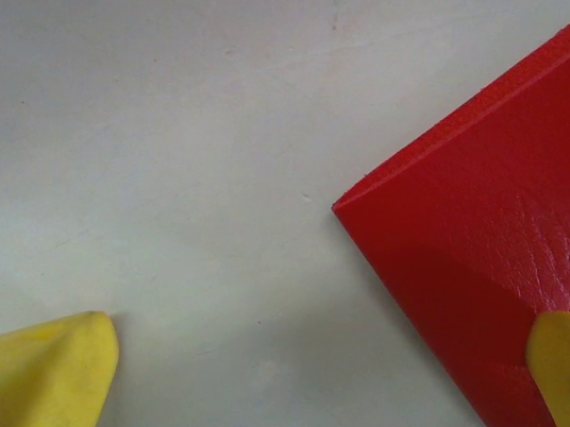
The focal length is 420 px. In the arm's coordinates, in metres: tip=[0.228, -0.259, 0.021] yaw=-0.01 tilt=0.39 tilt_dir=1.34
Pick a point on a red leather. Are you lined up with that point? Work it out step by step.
Red leather: pixel (515, 214)
Going straight down, the gripper lands at: (320, 319)
Gap right in the picture: about 0.040 m
Gap up in the picture: about 0.027 m
Picture right, in the arm's axes = (cos(yaw), sin(yaw)) = (cos(-0.01), sin(-0.01)) = (1.000, -0.010)
Picture up, in the arm's axes = (-sin(yaw), cos(yaw)) = (0.010, 1.000)
Move = gap right * picture right + gap up * picture up = 0.040 * (1.000, -0.010) + 0.027 * (0.010, 1.000) = (0.040, 0.027) m
New position = tip + move = (0.228, -0.259) + (0.040, 0.027) = (0.268, -0.232) m
Distance to move = sqrt(0.040^2 + 0.027^2) = 0.048 m
Lined up (within 0.02 m)? 0.048 >= 0.02, so no
